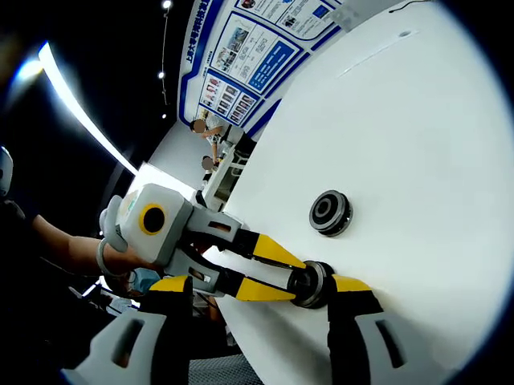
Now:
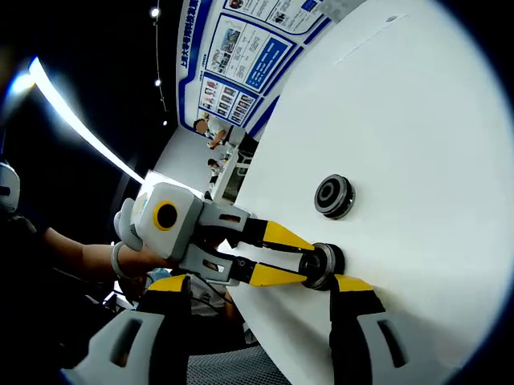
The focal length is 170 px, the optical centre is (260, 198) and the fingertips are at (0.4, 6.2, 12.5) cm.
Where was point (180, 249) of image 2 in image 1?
[166, 254]
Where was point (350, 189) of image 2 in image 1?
[348, 207]
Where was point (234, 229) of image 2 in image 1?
[224, 239]
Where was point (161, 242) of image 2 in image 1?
[146, 246]
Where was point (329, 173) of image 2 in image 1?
[327, 188]
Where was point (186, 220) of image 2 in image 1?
[174, 225]
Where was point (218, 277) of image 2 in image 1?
[204, 286]
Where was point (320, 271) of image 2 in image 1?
[310, 290]
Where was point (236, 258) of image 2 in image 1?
[223, 270]
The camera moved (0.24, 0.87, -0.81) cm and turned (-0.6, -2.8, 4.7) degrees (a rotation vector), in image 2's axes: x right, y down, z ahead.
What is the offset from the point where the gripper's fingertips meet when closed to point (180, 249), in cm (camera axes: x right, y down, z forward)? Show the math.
Same point in image 1: (166, 254)
Lens distortion: too large to triangulate
Depth by eye ≈ 15.0 cm
Right of the camera ≈ -7.9 cm
Down from the camera ≈ 5.1 cm
From the fingertips = (right, down, depth) - fingertips = (-7.9, 5.1, 15.0) - (0.4, 6.2, 12.5) = (-8.3, -1.1, 2.5) cm
Between the fingers? no
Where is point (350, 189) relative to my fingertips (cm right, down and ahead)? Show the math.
Same point in image 1: (348, 207)
Lens distortion: small
Without the rotation = (348, 207) rotated by (0.6, 2.8, -4.7) degrees = (359, 198)
Parallax in x = 359 - 350 = 9 px, too small to triangulate
Depth by eye ≈ 14.3 cm
Right of the camera ≈ 8.4 cm
Down from the camera ≈ -0.8 cm
From the fingertips = (right, down, depth) - fingertips = (8.4, -0.8, 14.3) - (0.4, 6.2, 12.5) = (8.0, -7.0, 1.8) cm
Between the fingers? no
